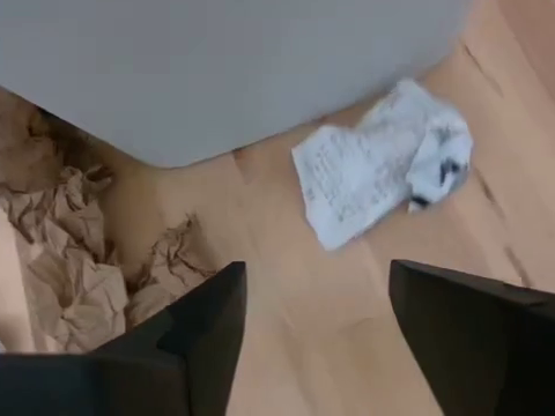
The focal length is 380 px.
- How far from the camera would you say the surface at (423, 65) is?
- 17.2 centimeters
- How far off is the white paper scrap at pixel (379, 173) from whoever took this picture?
- 17.3 centimeters
- From the camera, how far is the surface at (191, 286)?
- 17.0 centimeters
